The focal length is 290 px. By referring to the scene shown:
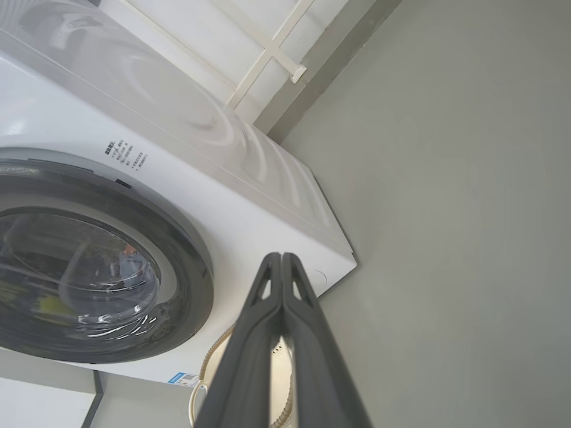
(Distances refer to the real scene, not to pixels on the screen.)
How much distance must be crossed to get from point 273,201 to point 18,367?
1658 mm

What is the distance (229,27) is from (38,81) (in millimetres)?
805

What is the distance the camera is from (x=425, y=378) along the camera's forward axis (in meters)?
0.395

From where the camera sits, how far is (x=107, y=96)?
0.344 meters

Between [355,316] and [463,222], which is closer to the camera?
[463,222]

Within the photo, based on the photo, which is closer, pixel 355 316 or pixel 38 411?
pixel 355 316

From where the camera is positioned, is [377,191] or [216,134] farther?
[377,191]

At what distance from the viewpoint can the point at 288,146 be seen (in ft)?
3.479

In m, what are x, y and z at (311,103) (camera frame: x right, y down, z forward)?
(0.095, -0.392, 1.035)

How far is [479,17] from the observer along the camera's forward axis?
24.06 inches

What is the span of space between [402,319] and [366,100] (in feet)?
1.931

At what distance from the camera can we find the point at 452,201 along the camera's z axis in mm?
482

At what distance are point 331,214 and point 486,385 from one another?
15.10 inches

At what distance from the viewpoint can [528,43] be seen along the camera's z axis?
498 mm

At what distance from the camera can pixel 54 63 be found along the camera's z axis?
315mm

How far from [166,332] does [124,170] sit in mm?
318

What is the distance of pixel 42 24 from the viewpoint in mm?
354

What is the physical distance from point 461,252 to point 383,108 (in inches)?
17.11

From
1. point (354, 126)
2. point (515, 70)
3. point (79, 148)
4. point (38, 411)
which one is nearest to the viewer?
point (79, 148)

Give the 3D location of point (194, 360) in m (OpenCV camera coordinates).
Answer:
(-0.208, 0.338, 0.659)

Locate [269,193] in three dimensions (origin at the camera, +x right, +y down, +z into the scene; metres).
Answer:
(-0.026, -0.034, 0.485)

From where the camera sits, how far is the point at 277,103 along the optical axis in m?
1.074

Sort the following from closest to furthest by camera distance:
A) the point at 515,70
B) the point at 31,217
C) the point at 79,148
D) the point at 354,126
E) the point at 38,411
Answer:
the point at 79,148, the point at 31,217, the point at 515,70, the point at 354,126, the point at 38,411
